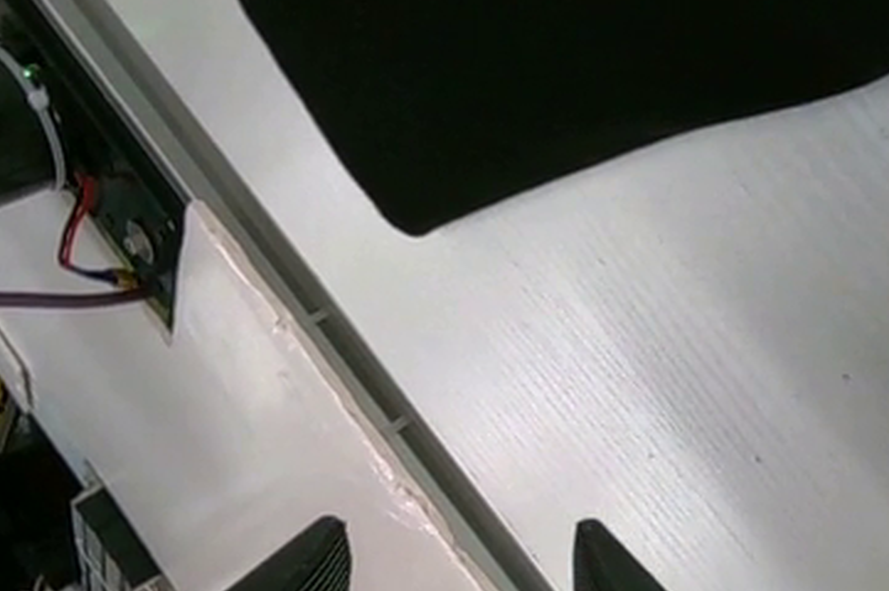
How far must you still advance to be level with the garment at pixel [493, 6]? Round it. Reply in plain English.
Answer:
The remaining forward travel before the fingers are even with the garment at pixel [493, 6] is 11 centimetres.
